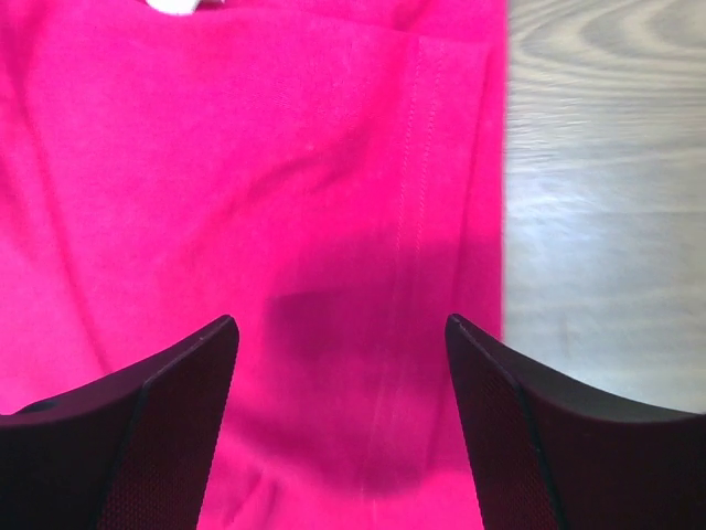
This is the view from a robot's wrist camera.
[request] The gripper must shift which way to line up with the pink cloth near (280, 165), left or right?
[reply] left
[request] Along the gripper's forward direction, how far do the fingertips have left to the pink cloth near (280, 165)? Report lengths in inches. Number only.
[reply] 2.2
